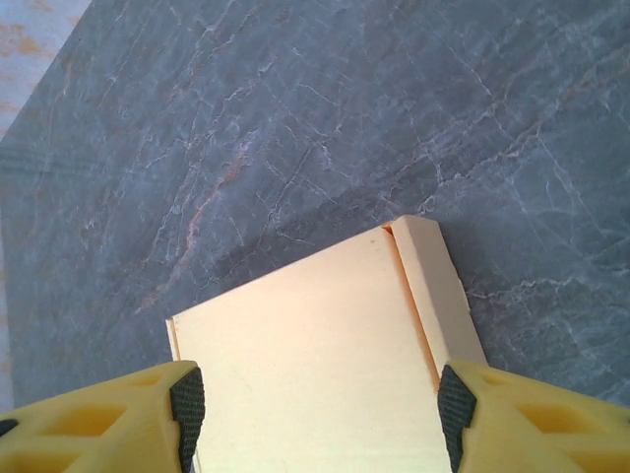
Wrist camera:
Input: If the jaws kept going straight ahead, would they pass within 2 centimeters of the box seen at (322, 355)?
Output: no
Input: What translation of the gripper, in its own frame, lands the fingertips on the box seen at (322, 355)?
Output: right by 0.1 centimeters, down by 3.6 centimeters and forward by 4.6 centimeters
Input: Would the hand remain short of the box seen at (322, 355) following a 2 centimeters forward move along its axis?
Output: yes
